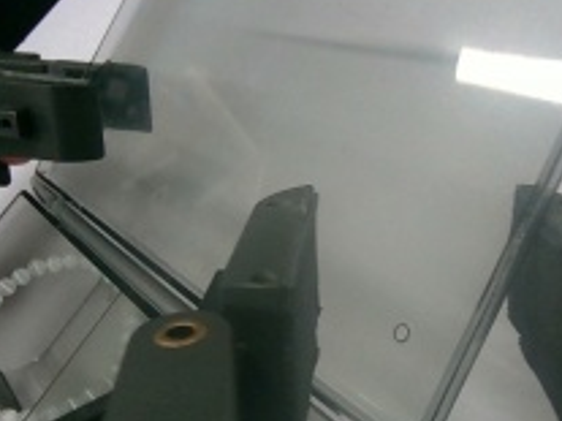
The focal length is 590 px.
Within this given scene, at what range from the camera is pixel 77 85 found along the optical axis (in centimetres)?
18.4

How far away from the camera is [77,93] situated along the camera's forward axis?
184mm

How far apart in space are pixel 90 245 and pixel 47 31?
36.2 cm

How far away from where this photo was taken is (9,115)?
0.182 meters

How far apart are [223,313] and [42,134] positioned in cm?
13.1

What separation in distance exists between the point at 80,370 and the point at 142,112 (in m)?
0.093

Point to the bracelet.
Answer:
[4, 324]

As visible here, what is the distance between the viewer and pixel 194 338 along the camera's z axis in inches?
2.73

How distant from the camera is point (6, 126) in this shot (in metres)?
0.185

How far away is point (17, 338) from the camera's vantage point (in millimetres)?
228

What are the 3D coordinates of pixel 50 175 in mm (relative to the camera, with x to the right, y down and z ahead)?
(-81, -12, 227)

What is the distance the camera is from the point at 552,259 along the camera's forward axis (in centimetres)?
7.9

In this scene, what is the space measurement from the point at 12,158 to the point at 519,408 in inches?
6.55

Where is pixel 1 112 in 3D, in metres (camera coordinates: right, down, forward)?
(-0.078, -0.027, 0.182)

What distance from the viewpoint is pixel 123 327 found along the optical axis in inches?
8.48
